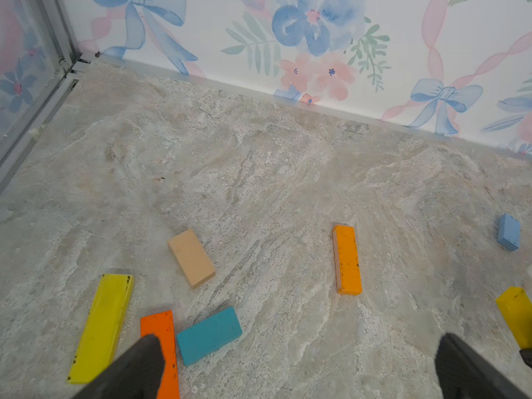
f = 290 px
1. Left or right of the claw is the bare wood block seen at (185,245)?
left
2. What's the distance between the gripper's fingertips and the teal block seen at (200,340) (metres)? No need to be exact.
0.24 m
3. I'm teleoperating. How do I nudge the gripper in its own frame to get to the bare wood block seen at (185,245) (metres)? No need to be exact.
left: 0.13 m, down: 0.12 m, forward: 0.20 m
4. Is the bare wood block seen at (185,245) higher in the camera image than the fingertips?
yes
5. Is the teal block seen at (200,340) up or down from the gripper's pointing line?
down
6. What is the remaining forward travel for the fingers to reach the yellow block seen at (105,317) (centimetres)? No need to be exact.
13 cm
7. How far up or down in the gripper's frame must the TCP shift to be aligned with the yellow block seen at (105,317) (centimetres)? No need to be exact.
down: 15 cm
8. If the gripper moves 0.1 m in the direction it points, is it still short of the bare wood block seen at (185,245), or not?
yes
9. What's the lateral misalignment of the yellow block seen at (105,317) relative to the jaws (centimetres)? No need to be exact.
left: 19 cm
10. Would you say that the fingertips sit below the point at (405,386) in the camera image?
no
